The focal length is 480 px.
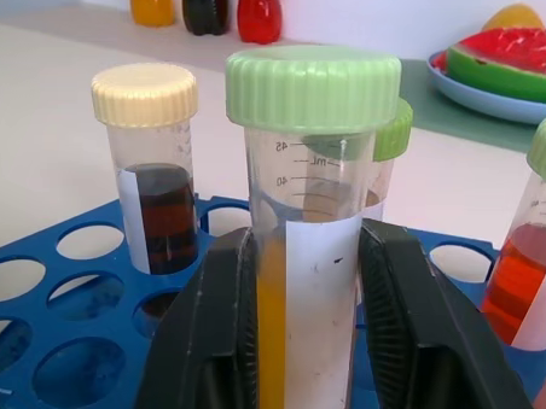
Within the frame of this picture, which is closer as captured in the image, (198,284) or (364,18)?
(198,284)

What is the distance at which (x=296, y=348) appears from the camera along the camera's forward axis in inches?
4.04

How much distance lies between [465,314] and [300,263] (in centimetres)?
3.3

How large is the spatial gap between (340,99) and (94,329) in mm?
117

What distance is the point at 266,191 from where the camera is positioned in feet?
0.306

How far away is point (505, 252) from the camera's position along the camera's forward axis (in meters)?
0.166

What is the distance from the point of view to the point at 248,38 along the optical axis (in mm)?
685

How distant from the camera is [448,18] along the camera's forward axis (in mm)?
591

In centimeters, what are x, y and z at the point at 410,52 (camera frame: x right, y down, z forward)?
(17.8, -19.7, 63.2)

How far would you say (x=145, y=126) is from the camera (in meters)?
0.152

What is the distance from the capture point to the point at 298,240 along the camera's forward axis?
0.305 ft

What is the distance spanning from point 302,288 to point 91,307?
11.7cm

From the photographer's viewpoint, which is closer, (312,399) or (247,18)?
(312,399)

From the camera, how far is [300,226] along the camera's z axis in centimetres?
9.2

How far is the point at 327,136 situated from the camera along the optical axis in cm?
8.6

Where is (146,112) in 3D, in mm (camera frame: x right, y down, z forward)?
(-39, -29, 150)

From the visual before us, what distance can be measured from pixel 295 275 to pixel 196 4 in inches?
26.43

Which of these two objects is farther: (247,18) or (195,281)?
(247,18)

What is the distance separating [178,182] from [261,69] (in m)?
0.094

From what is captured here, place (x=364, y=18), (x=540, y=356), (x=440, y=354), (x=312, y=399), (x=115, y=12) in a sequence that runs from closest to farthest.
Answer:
(x=440, y=354), (x=312, y=399), (x=540, y=356), (x=364, y=18), (x=115, y=12)

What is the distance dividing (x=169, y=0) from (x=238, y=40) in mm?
138

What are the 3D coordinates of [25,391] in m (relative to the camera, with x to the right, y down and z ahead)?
(-0.071, 0.054, 0.133)

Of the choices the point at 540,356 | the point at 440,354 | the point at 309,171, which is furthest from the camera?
the point at 540,356
